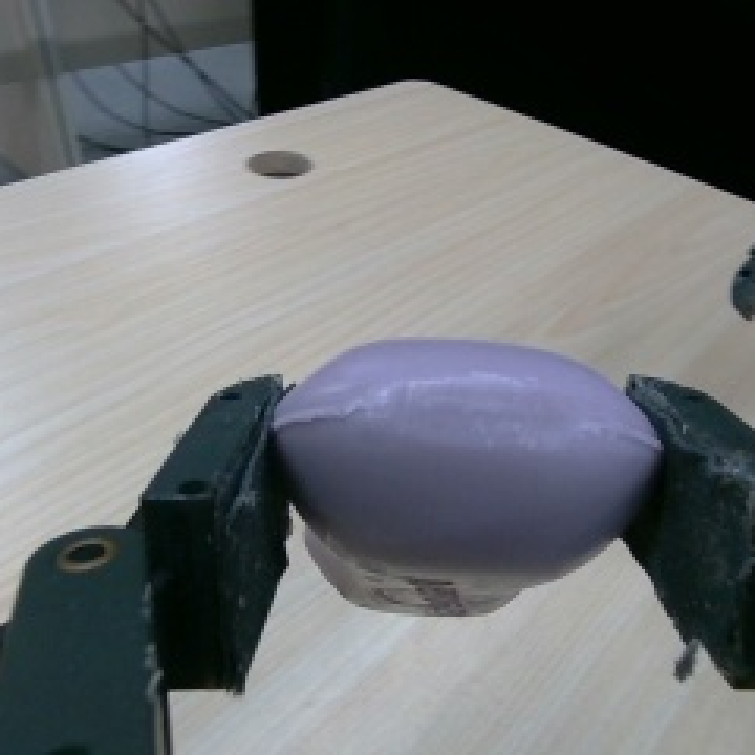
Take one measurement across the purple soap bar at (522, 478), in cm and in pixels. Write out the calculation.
Real span ≈ 4.4 cm
Edge pixels: (290, 478), (652, 478)
Span in pixels = 652 − 290 = 362 px
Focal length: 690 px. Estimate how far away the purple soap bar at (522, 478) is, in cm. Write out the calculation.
Distance = focal length × real span / span in pixels = 690 × 4.4 / 362 = 8.4 cm
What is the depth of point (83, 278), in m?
0.385
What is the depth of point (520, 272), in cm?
43.3
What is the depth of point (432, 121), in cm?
62.8
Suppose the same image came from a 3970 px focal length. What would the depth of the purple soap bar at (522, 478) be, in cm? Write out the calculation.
Distance = focal length × real span / span in pixels = 3970 × 4.4 / 362 = 48.3 cm
